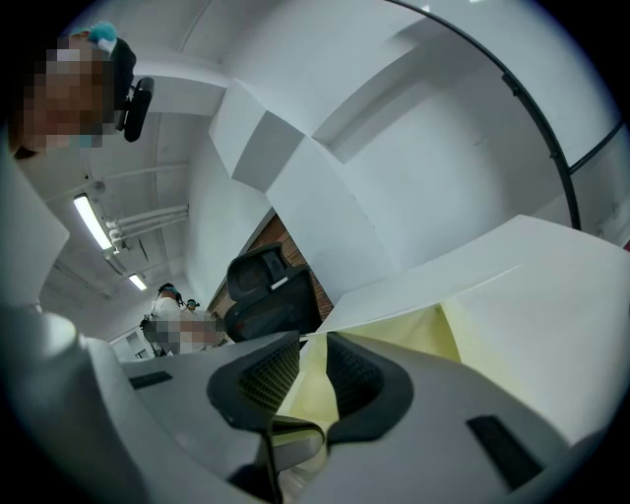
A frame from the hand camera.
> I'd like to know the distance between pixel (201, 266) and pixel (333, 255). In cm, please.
~265.0 centimetres
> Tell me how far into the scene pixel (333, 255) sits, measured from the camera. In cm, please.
~70.1 centimetres
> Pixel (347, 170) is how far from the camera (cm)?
~68.8 centimetres
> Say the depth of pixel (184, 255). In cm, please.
~302.8 centimetres
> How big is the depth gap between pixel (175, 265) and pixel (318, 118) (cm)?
~286.2 centimetres
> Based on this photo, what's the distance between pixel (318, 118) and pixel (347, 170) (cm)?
~28.7 centimetres
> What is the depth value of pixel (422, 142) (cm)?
~46.3 centimetres
